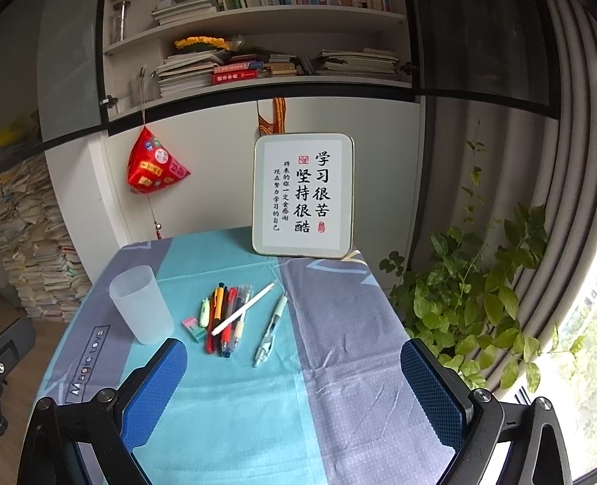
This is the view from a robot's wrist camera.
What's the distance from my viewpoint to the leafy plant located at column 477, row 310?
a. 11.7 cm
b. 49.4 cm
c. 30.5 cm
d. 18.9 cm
b.
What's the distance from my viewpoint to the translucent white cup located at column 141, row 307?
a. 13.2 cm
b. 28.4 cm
b.
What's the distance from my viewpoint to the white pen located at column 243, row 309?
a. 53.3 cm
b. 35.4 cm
b.
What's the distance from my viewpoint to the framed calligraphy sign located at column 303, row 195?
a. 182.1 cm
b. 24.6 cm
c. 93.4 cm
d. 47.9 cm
d.
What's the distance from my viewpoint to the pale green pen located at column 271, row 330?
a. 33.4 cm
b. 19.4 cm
a.
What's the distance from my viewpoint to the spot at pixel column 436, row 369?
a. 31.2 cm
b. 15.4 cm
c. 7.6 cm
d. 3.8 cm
c.
